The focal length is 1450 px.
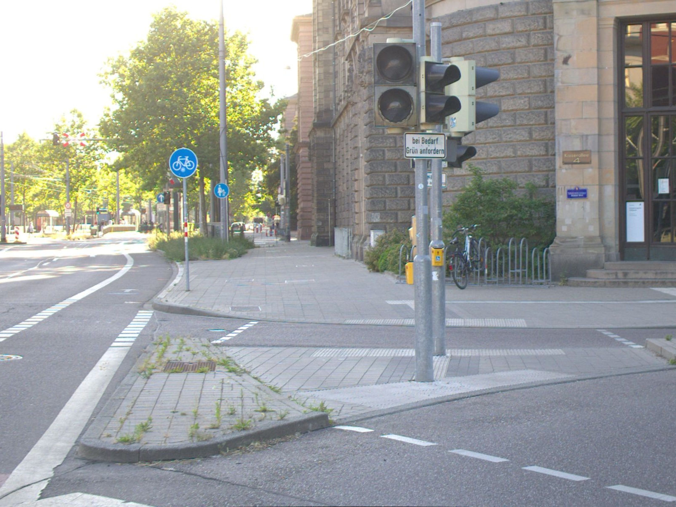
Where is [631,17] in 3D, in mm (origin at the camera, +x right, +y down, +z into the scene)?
(6043, -4817, 29795)

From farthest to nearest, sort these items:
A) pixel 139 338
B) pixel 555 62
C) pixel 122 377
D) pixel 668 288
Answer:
pixel 555 62, pixel 668 288, pixel 139 338, pixel 122 377

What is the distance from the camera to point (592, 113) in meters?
29.9

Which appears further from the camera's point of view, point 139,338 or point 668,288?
point 668,288

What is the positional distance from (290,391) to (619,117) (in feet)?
61.6

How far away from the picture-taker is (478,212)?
102ft

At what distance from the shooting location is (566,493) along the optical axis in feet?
26.8

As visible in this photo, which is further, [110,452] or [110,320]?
[110,320]

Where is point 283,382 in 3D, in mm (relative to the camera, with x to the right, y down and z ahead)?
(-505, 1191, 13513)

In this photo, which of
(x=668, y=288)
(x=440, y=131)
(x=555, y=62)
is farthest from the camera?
(x=555, y=62)

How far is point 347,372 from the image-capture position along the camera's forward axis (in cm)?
1420

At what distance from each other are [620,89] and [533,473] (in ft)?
72.7

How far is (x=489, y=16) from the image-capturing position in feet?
108

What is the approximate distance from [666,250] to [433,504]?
2318 cm

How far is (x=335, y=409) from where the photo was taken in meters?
11.5

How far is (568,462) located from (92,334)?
11.5m

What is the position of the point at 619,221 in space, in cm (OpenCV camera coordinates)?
(584, -65, 3001)

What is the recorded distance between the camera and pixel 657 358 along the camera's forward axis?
596 inches

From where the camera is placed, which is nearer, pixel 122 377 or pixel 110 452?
pixel 110 452

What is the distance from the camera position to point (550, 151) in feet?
105

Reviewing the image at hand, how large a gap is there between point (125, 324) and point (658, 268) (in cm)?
1213

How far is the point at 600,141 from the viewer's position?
1178 inches

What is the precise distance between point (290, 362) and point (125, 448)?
633 cm
